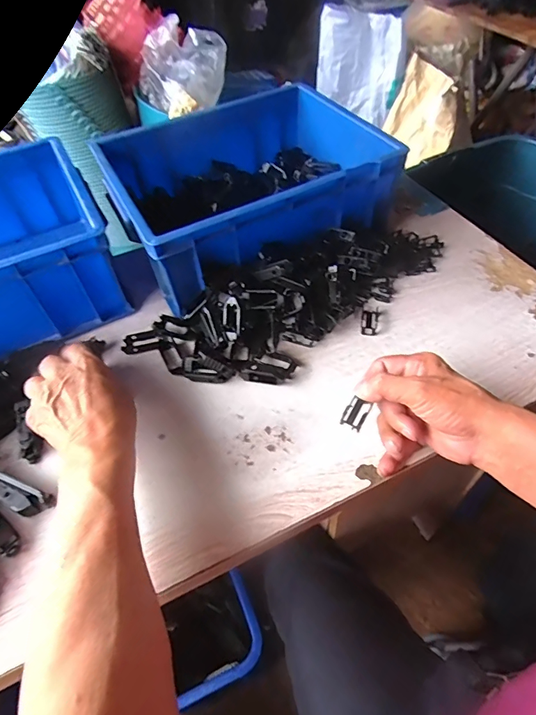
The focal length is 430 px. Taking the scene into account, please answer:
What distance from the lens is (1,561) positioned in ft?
1.22

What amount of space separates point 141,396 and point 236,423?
0.371 feet

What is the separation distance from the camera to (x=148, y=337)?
1.713 ft

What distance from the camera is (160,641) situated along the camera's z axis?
270 millimetres

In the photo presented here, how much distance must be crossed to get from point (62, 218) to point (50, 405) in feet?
1.34

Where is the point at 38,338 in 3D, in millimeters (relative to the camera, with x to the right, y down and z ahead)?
(-273, -22, 507)

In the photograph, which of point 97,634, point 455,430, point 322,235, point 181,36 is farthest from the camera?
point 181,36

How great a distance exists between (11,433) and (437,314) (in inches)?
19.61

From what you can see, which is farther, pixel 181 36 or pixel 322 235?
pixel 181 36

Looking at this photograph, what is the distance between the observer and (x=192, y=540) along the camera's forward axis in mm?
376

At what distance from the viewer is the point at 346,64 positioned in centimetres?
180.6

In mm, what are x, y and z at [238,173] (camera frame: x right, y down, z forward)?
(-46, -292, 677)

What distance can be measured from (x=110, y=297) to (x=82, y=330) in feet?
0.18

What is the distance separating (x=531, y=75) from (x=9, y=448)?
2.66 meters

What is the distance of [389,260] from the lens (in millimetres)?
566

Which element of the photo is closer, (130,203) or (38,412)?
(38,412)

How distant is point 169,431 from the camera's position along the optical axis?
0.44 meters

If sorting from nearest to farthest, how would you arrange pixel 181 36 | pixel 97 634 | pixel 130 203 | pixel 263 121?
pixel 97 634
pixel 130 203
pixel 263 121
pixel 181 36

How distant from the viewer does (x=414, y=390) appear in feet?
1.16

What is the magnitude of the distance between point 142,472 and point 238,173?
0.49 m

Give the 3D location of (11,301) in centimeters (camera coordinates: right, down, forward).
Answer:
(-27.8, -6.1, 46.2)

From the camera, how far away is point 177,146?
63.3 centimetres

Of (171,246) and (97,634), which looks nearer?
(97,634)
